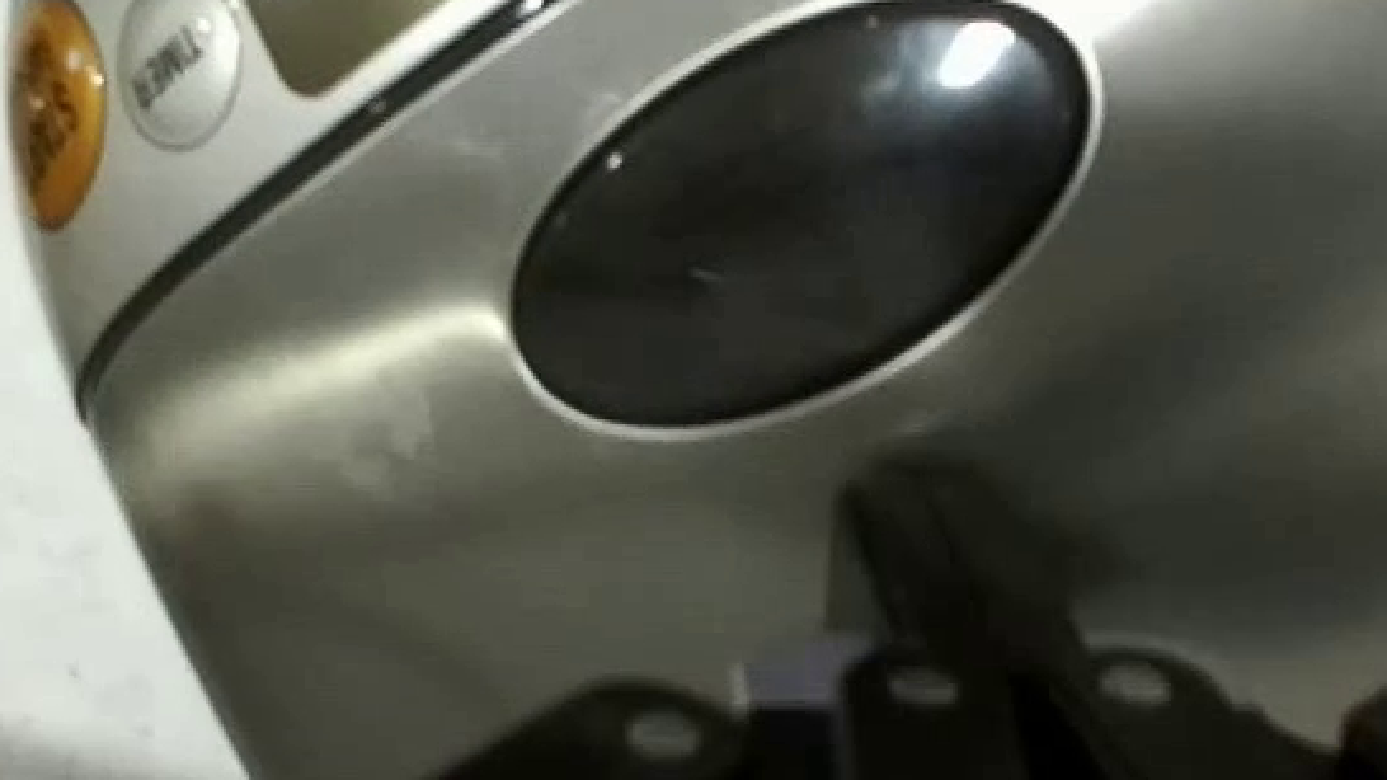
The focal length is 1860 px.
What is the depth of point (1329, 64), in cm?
15.7
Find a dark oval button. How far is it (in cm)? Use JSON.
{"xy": [816, 199], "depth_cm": 17.1}
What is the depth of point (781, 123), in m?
0.170
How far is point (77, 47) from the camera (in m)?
0.213
